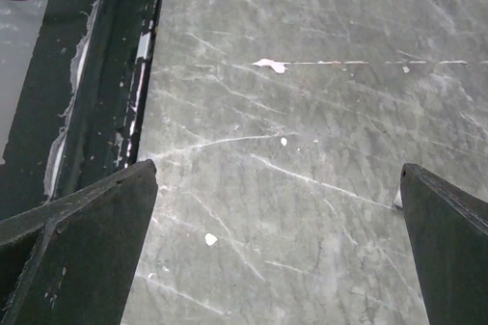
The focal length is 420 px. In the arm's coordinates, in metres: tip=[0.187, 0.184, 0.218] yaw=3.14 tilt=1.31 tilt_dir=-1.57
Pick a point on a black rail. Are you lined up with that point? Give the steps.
Black rail: pixel (102, 56)
Spot straight below the gripper: (287, 255)
Error right in the picture: about -0.188 m
Error up in the picture: about 0.194 m
Picture right, in the arm's axes = (cos(yaw), sin(yaw)) = (cos(3.14), sin(3.14)) = (-1.000, 0.002)
Picture up, in the arm's axes = (-sin(yaw), cos(yaw)) = (-0.002, -1.000)
Move = error right * picture right + error up * picture up = -0.188 * (-1.000, 0.002) + 0.194 * (-0.002, -1.000) = (0.188, -0.194) m
New position = tip + move = (0.187, 0.184) + (0.188, -0.194) = (0.375, -0.010) m
Length of the move = sqrt(0.188^2 + (-0.194)^2) = 0.270 m
Lined up (within 0.02 m)? 0.270 >= 0.02, so no
